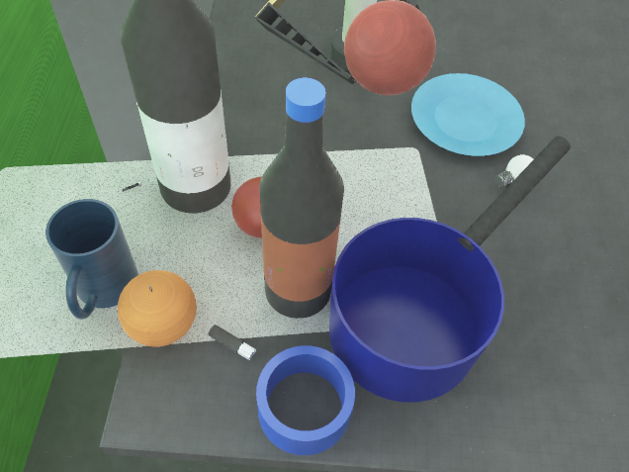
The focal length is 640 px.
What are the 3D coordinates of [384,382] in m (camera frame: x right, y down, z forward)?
(0.068, 0.144, 0.622)

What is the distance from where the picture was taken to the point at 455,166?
83.7 centimetres

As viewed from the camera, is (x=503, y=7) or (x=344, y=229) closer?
(x=344, y=229)

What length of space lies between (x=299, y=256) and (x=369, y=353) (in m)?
0.111

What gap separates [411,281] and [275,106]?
0.325 m

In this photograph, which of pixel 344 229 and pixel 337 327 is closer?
pixel 337 327

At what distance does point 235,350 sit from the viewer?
67.1cm

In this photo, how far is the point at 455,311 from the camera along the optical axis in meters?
0.712

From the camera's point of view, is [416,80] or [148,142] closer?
[416,80]

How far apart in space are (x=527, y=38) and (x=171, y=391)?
2.466 ft

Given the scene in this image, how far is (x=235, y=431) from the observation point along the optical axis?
0.632m

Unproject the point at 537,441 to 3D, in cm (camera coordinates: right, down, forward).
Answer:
(22.5, 20.8, 63.8)

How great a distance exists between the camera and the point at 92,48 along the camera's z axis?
1.932 metres

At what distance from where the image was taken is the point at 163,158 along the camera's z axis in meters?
0.701

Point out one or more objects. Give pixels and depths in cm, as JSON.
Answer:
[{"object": "mug", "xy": [95, 266], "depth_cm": 63.4}, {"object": "plate", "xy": [468, 114], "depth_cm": 88.6}, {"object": "plug", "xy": [231, 341], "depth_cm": 67.3}]

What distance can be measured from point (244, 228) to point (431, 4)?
545 millimetres

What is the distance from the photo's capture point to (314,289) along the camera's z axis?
2.153 ft

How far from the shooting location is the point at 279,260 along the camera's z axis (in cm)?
61.3
